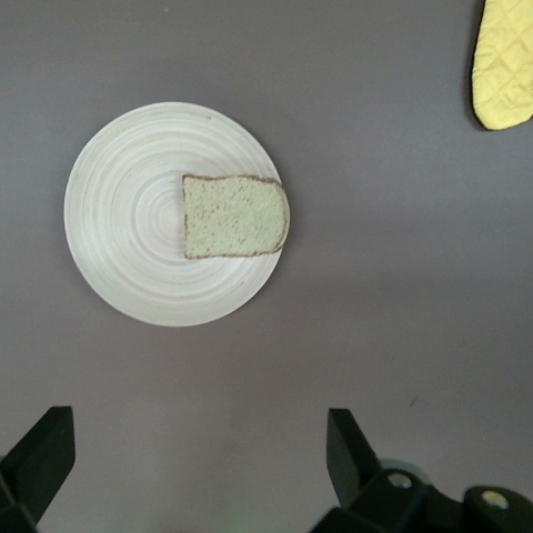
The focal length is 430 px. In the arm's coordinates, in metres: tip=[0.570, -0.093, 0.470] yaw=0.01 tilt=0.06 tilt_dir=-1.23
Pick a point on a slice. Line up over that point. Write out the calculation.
Slice: at (235, 213)
Spot straight below the gripper: (214, 268)
Gap right in the image ≈ 0.031 m
Gap up in the image ≈ 0.077 m
Image right, in the arm's axes = (cos(yaw), sin(yaw)) = (cos(0.01), sin(0.01)) = (1.000, 0.010)
Image up, in the arm's axes = (-sin(yaw), cos(yaw)) = (-0.010, 1.000)
Move = gap right × image right + gap up × image up = 0.031 × (1.000, 0.010) + 0.077 × (-0.010, 1.000) = (0.030, 0.077) m
New position = tip + move = (0.570, -0.093) + (0.030, 0.077) = (0.600, -0.016) m
Length of the move = √(0.030² + 0.077²) = 0.083 m
Already lined up (within 0.02 m)? 0.083 ≥ 0.02, so no
